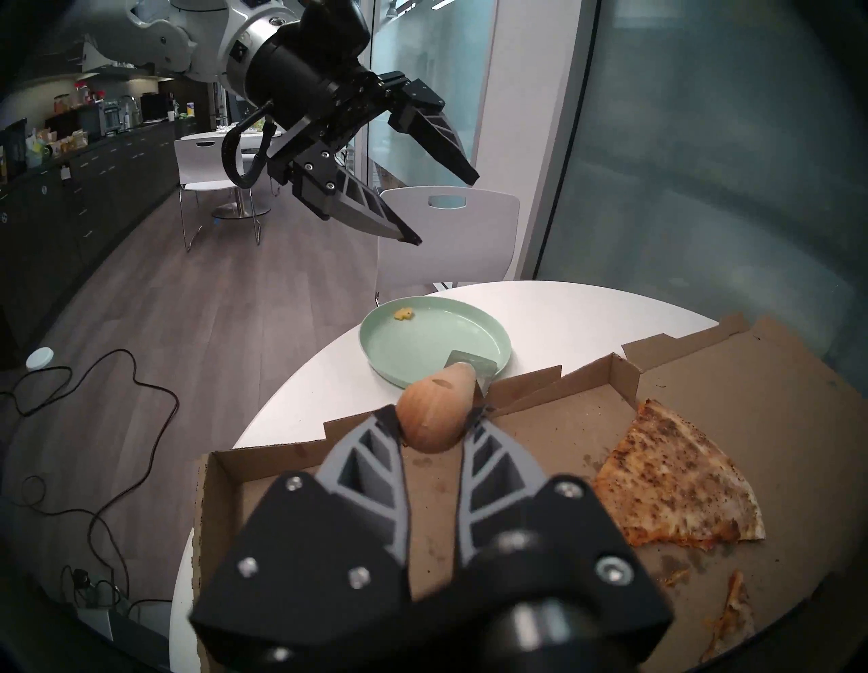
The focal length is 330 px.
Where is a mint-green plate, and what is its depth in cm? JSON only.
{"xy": [423, 342], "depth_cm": 41.6}
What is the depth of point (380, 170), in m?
3.476
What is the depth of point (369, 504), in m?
0.072
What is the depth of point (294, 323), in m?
1.717
